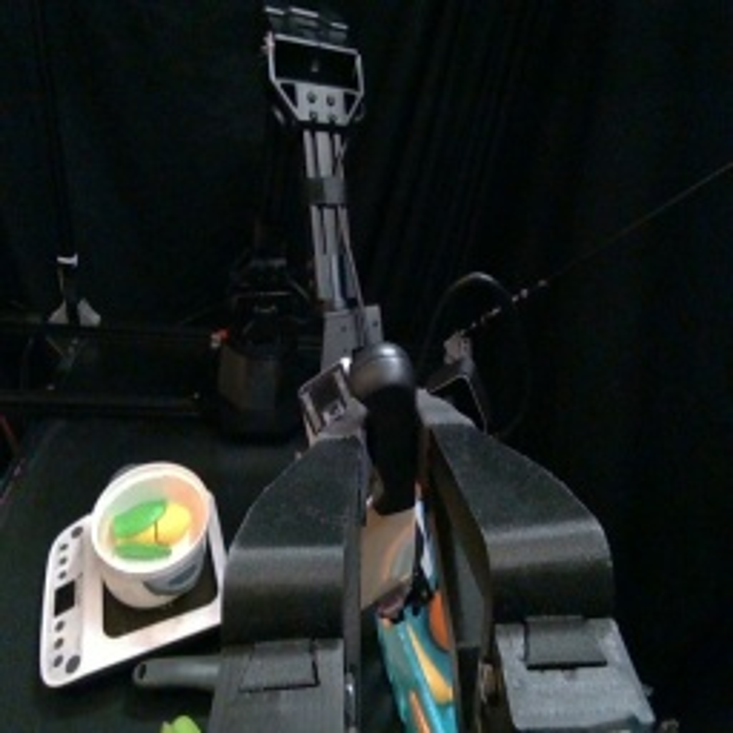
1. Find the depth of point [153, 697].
15.3 inches
